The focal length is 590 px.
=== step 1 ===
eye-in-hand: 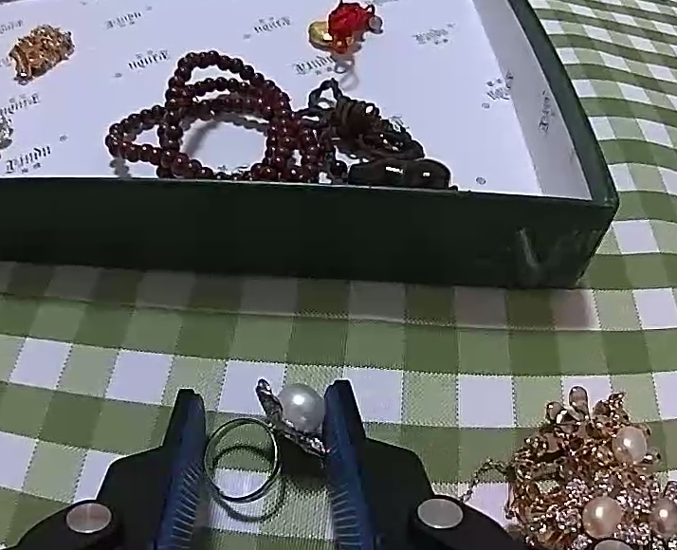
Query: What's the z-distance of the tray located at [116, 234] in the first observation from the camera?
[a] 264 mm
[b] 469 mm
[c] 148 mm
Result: [c]
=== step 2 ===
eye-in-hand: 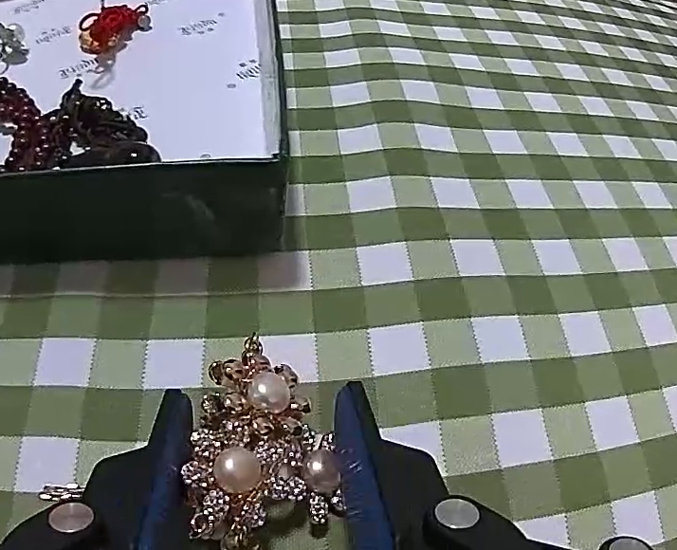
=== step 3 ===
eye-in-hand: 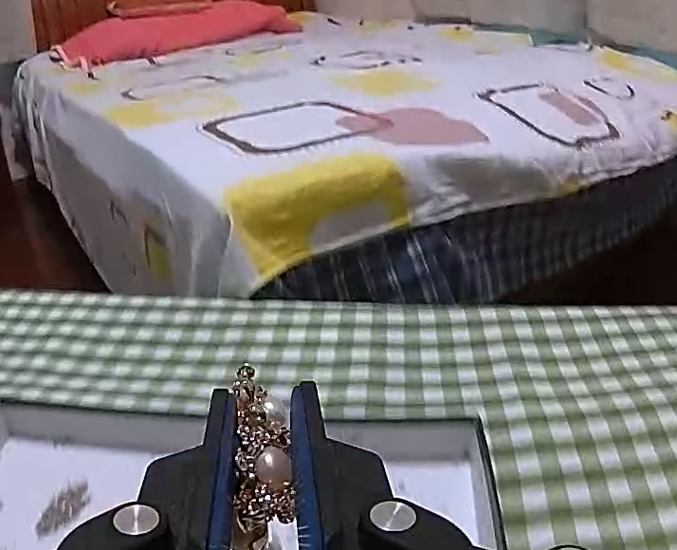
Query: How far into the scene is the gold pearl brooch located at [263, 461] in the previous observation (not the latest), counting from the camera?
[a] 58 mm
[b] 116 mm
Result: [b]
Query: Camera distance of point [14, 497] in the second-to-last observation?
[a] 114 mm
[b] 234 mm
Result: [a]
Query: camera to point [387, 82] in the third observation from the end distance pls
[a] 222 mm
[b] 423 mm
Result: [a]
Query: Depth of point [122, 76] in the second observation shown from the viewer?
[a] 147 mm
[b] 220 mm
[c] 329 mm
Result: [b]
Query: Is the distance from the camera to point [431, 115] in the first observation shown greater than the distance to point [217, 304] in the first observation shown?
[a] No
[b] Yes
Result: [b]
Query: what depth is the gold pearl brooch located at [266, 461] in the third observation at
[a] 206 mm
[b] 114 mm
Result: [b]
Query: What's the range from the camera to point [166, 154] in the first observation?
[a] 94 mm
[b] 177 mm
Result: [b]
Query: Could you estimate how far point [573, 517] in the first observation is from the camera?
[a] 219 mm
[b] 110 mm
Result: [b]
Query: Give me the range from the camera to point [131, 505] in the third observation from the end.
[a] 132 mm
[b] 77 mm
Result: [b]
